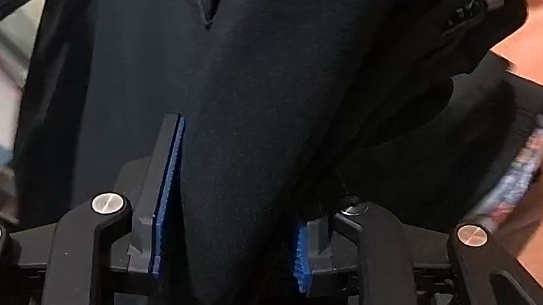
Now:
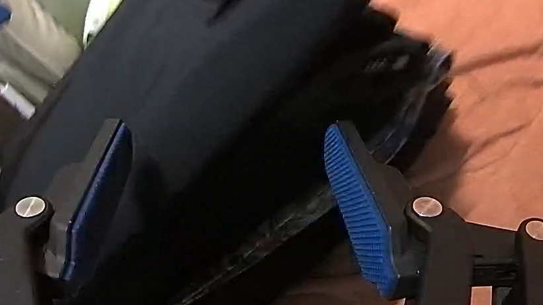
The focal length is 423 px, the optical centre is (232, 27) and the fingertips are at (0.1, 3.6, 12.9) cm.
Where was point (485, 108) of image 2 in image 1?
out of view
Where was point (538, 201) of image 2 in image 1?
out of view
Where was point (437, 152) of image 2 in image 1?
[531, 196]
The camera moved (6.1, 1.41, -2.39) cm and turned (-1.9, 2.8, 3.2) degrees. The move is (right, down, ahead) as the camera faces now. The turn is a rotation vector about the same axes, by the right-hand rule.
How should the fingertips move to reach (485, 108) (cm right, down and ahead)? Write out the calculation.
Match in image 1: out of view, so can't triangulate
Depth by eye: about 26.5 cm
Right of the camera: about 18.5 cm
Down from the camera: about 5.9 cm
Offset = (right, down, depth) - fingertips = (18.5, 5.9, 26.5) - (0.1, 3.6, 12.9) = (18.4, 2.3, 13.6) cm
Would closing now pinch that exact spot? no
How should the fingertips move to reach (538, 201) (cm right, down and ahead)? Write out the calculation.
Match in image 1: out of view, so can't triangulate
Depth by eye: about 19.5 cm
Right of the camera: about 19.0 cm
Down from the camera: about 10.8 cm
Offset = (right, down, depth) - fingertips = (19.0, 10.8, 19.5) - (0.1, 3.6, 12.9) = (18.9, 7.2, 6.6) cm
Would closing now pinch that exact spot? no
